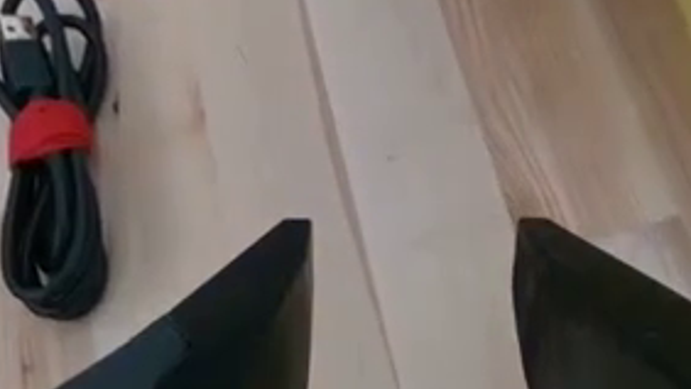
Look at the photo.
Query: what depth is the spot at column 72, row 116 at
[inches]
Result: Approximately 10.3 in.
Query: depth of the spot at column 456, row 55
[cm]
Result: Roughly 24.9 cm from the viewpoint.
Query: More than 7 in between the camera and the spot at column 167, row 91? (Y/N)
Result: Y.
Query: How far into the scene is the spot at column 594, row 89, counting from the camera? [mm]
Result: Estimated at 233 mm.
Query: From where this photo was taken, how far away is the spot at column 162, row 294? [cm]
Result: I'd estimate 25.5 cm.
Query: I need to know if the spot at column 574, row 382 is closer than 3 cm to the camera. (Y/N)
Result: N.
